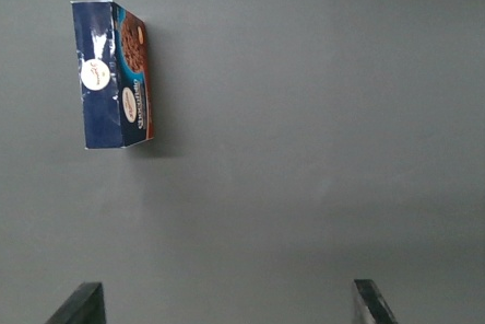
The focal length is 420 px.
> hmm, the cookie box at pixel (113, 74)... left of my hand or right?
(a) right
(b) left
b
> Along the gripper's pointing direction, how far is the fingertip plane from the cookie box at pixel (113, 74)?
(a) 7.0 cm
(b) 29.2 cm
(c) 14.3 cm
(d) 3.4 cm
b
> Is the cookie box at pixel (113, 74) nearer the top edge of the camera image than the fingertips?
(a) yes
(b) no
a
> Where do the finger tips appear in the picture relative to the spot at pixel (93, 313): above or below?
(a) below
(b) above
b
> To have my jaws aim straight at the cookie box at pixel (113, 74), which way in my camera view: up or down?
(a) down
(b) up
b
